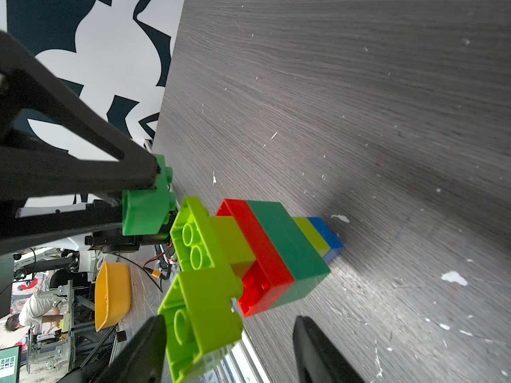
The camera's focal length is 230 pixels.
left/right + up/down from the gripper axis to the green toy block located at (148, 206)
In the gripper's frame, pointing the fingers straight at the green toy block located at (148, 206) calls for a shift of 1.6in to the left and 1.3in up.
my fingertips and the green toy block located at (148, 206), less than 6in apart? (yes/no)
Yes
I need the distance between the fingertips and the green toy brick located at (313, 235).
The fingertips are 4.1in from the green toy brick located at (313, 235).
